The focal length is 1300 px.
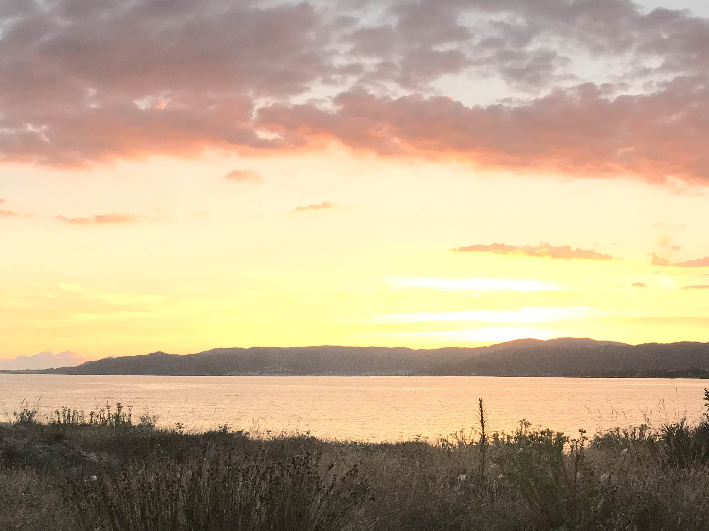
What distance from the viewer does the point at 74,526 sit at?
5.59 meters

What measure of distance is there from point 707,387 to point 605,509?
382 centimetres

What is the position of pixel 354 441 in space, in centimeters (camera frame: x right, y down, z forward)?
(-9, 235, 1748)

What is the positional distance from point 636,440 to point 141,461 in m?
6.02

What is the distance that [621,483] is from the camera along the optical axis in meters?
7.23

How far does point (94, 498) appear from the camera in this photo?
4.94 metres

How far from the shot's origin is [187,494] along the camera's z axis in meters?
4.69

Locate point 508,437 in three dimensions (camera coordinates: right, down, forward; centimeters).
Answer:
(108, 128, 996)

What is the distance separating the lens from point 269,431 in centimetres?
1928

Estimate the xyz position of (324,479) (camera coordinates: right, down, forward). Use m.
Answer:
(-0.23, 1.36, 8.28)

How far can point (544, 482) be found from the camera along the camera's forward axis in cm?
681

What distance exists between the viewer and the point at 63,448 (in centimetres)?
1437

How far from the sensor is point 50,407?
19715 mm

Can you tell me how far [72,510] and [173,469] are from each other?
444 mm

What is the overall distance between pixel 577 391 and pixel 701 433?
1318 inches

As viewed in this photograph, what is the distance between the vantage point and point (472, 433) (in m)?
15.5

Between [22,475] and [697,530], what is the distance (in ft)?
20.0
